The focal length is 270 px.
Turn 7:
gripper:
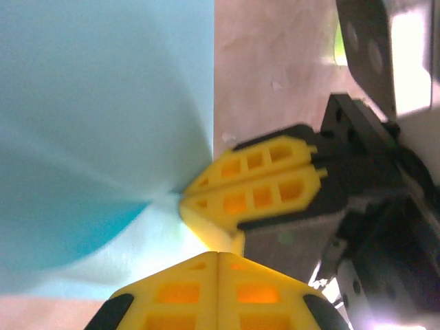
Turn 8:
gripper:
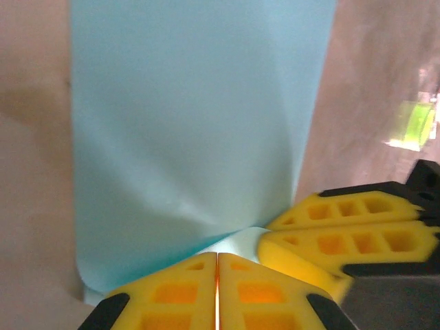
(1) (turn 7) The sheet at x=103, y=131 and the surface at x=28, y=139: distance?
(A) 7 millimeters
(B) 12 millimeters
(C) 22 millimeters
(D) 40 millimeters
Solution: C
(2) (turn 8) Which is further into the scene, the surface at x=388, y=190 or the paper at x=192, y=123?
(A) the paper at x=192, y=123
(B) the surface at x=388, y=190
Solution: B
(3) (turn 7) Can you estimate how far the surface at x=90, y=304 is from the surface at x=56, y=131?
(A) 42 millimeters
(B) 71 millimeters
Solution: B
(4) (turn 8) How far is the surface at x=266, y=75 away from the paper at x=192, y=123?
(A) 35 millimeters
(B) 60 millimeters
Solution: A
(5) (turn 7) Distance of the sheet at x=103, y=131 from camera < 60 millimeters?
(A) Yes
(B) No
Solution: B
